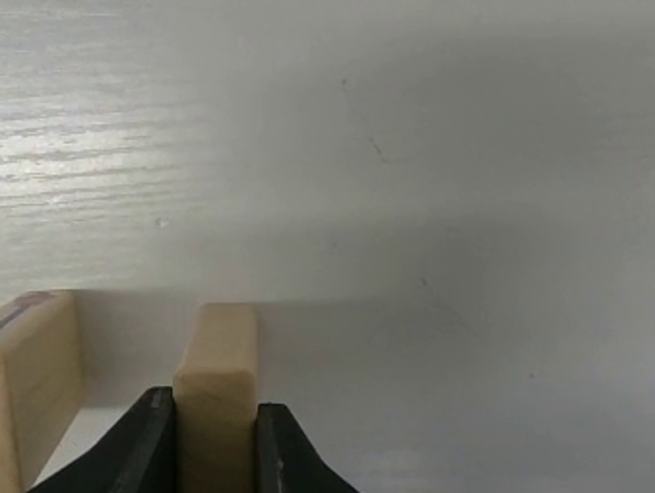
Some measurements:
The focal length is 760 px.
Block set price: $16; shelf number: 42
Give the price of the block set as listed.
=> The block set is priced at $16.
How far does point x=237, y=317 lie from the point of view of this shot, in centimeters? Round it. Answer in JSON.
=> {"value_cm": 17}
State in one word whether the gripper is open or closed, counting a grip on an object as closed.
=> Closed
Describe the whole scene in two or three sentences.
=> Two black gripper fingers hold a light tan, wooden-looking block at the bottom of the view. Another similar block is partly visible at the lower left edge, with some dark markings on its top. The rest of the view is a pale grey surface with faint grain, a few small dark marks and soft shadows.
Depth of the narrow pale tan block at x=218, y=363 from the viewer, in centimeters? Round it. Answer in JSON.
=> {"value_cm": 13}
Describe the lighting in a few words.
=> Dim, with a bright glare at upper left.
